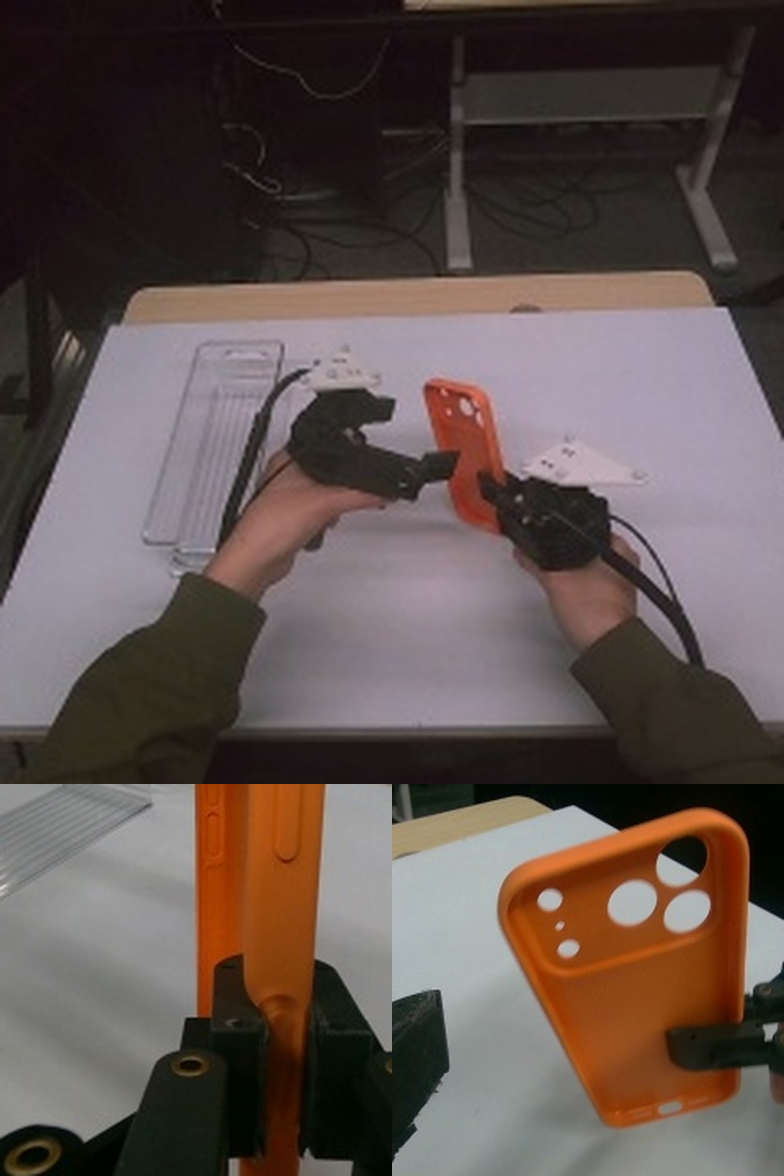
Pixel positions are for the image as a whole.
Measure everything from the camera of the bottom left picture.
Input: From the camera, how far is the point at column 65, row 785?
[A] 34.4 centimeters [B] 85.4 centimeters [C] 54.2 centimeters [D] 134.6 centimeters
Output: [A]
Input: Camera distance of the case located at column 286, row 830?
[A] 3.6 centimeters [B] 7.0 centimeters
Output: [B]
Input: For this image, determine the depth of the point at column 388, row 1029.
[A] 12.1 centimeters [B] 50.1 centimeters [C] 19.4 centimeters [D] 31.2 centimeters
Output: [C]
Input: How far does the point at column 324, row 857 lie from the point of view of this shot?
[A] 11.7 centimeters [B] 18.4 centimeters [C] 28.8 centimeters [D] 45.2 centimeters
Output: [C]
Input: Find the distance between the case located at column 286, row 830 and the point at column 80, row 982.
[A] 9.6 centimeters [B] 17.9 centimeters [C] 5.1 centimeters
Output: [B]
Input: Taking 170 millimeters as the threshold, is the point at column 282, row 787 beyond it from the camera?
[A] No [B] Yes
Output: [A]
